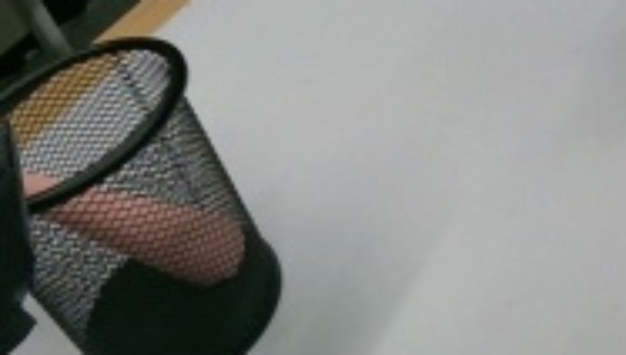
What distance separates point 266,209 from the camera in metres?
0.323

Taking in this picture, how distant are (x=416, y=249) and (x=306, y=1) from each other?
23.8 cm

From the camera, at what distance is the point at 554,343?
0.226 meters

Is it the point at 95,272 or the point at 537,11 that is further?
the point at 537,11

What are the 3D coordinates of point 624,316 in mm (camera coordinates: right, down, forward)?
(97, 43, 226)

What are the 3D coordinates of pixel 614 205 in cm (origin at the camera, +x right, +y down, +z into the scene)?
(10.8, 1.0, 25.9)

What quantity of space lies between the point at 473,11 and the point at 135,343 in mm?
247

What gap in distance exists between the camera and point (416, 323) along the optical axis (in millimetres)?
250

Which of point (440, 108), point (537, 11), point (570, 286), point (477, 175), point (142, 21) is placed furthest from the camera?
point (142, 21)

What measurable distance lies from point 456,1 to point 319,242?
0.179 meters

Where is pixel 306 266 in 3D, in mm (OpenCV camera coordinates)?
(-3, 35, 288)

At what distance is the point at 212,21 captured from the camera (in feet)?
1.602

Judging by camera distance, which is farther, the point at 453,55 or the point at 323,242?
the point at 453,55

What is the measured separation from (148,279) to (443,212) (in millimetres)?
116

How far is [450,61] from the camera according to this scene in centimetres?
36.2

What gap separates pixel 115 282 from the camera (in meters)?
0.237

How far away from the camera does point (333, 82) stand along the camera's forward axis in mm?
384

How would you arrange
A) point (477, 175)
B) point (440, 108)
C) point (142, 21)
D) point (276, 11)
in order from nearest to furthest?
point (477, 175) < point (440, 108) < point (276, 11) < point (142, 21)

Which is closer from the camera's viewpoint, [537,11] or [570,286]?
[570,286]

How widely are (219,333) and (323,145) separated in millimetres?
117

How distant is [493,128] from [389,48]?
0.322 feet

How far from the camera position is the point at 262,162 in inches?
13.77

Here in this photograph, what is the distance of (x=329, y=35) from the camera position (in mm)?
422
